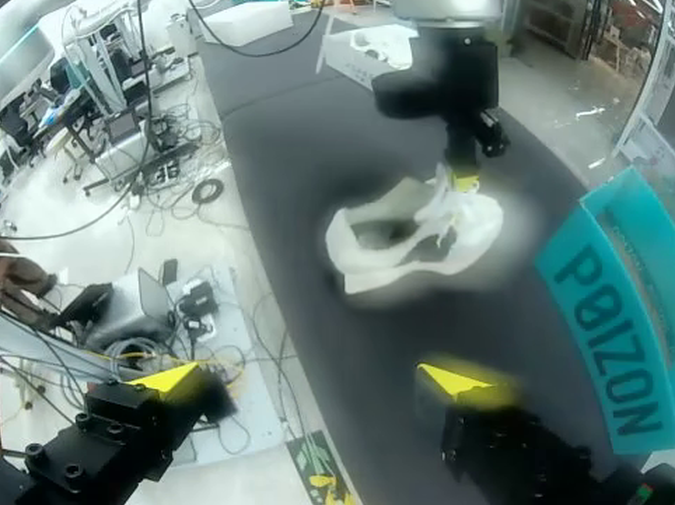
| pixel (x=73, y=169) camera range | 1990 millimeters |
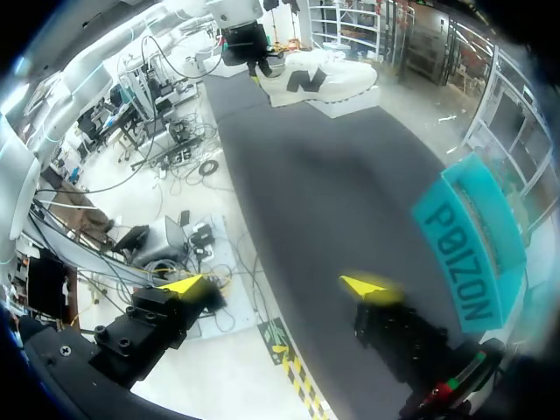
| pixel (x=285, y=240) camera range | 411 millimeters |
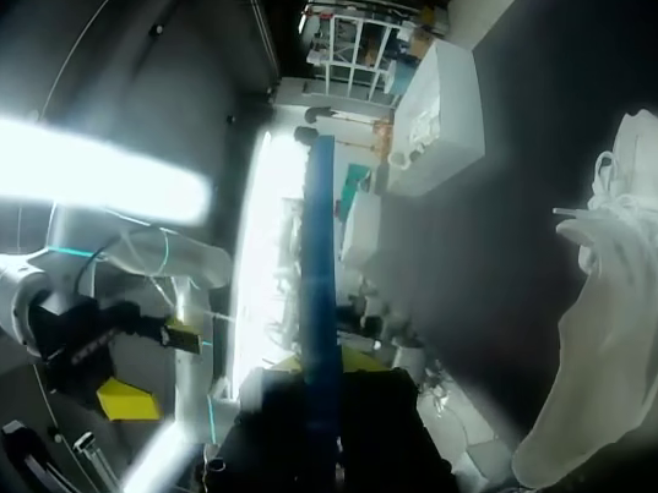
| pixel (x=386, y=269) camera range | 1025 millimeters |
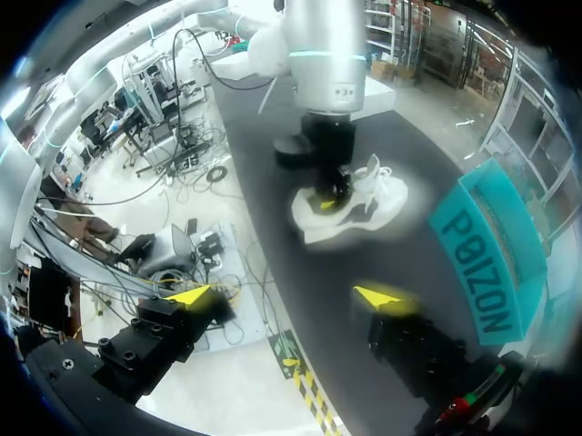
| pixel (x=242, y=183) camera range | 525 millimeters |
